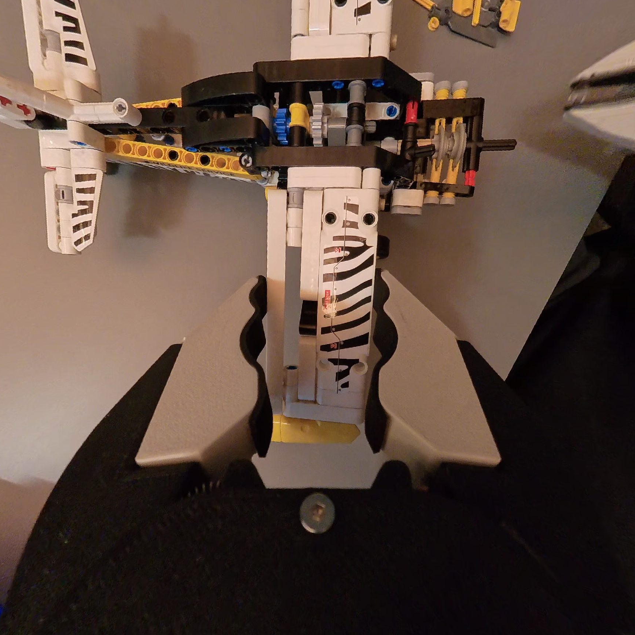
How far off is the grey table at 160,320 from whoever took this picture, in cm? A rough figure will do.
20 cm

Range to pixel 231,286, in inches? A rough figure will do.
8 in

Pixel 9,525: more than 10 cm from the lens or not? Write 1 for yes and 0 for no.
1

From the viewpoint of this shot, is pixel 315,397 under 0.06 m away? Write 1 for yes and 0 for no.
0

